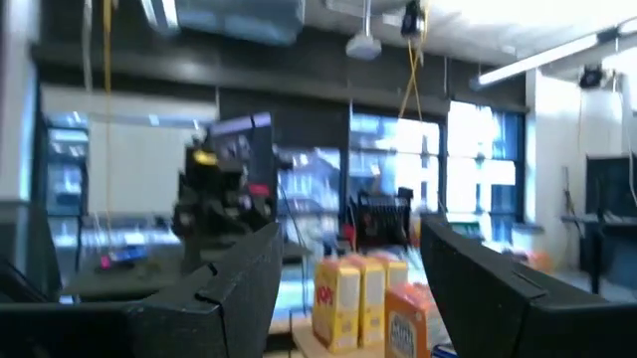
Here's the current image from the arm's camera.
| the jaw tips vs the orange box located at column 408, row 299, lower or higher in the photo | higher |
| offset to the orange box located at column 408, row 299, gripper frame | 0.081 m right; 0.195 m down; 0.191 m forward |
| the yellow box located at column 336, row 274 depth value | 0.473 m |
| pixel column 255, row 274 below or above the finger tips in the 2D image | below |
